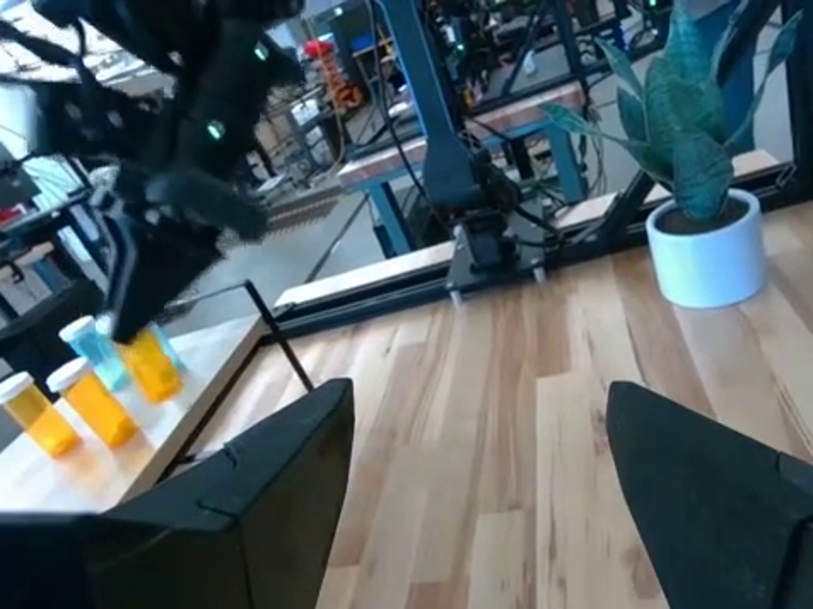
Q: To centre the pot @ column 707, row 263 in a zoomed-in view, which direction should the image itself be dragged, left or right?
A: left
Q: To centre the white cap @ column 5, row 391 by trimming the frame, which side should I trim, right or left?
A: right
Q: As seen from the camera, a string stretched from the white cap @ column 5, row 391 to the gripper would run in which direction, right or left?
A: right
